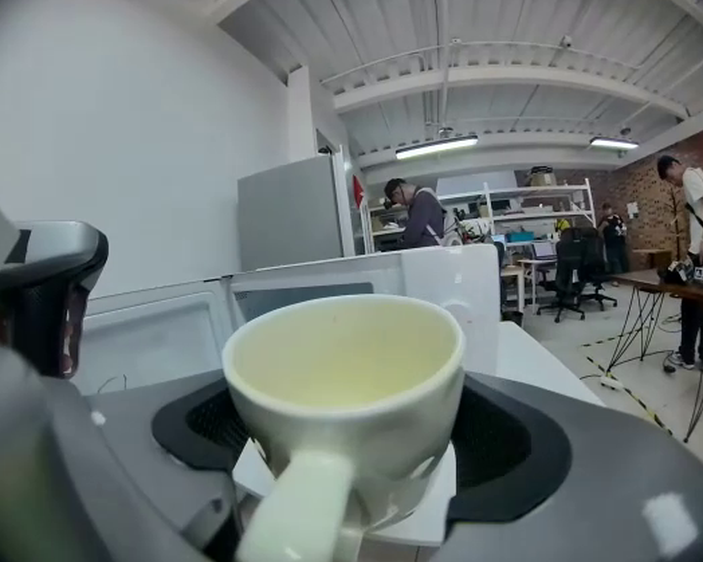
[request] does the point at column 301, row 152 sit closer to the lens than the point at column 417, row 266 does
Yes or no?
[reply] No
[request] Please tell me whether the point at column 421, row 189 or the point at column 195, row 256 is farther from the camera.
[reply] The point at column 421, row 189
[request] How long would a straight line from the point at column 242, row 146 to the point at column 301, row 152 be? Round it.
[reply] 49 cm
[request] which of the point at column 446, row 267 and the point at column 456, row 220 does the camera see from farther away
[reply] The point at column 456, row 220
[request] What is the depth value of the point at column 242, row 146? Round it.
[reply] 94 cm
